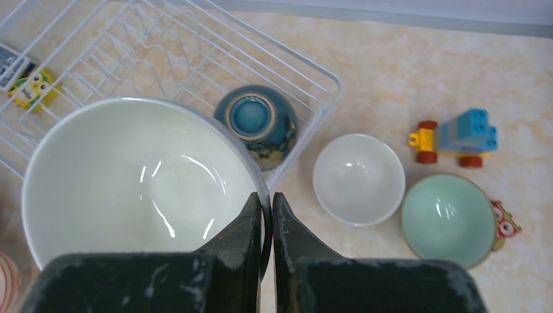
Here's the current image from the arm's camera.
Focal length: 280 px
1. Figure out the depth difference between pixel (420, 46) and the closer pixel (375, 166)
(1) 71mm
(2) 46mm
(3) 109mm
(1) 71mm
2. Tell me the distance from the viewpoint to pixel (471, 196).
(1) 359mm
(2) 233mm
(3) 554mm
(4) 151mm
(1) 359mm
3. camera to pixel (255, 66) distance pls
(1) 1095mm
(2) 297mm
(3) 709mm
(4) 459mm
(4) 459mm
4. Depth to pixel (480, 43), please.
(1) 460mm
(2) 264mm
(1) 460mm
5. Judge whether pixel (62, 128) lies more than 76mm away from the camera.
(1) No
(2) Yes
(2) Yes
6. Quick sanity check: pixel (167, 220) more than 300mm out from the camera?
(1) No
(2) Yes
(1) No
